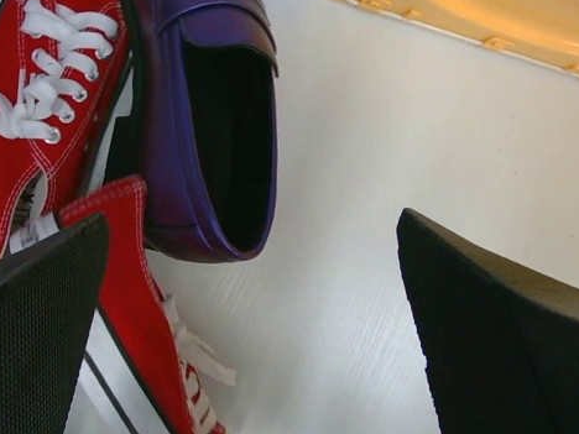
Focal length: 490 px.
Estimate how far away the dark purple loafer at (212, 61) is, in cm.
30.6
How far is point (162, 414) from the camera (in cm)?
25.3
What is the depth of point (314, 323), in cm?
39.2
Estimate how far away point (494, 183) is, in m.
0.45
